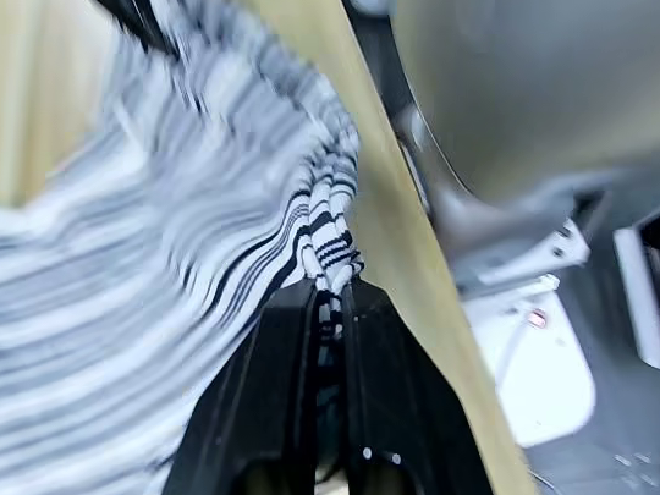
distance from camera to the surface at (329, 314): 80 mm
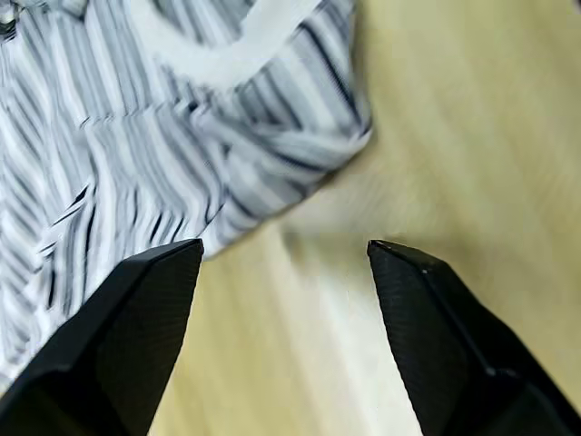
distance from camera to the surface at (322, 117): 103 mm
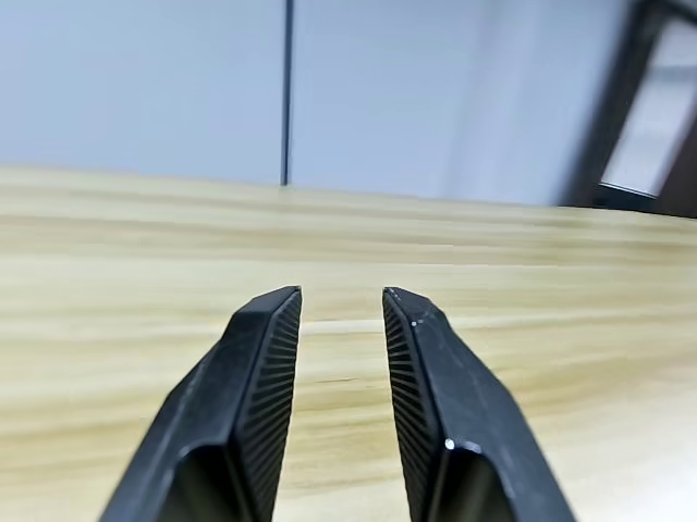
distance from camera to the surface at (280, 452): 75 mm
